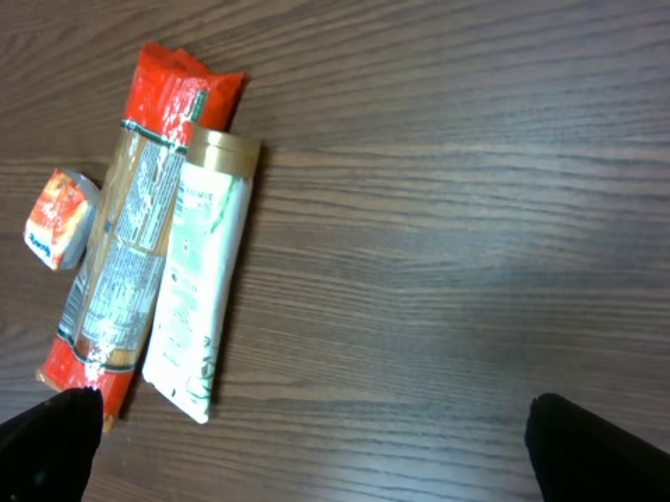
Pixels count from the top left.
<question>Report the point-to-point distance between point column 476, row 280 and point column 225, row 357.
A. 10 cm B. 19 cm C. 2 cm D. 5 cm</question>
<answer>B</answer>
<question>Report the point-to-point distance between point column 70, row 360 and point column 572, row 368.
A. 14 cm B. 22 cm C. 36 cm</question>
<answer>C</answer>
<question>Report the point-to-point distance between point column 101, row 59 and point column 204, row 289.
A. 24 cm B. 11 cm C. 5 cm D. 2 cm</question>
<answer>A</answer>
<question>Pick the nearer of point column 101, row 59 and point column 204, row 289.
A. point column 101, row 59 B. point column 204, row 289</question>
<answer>B</answer>
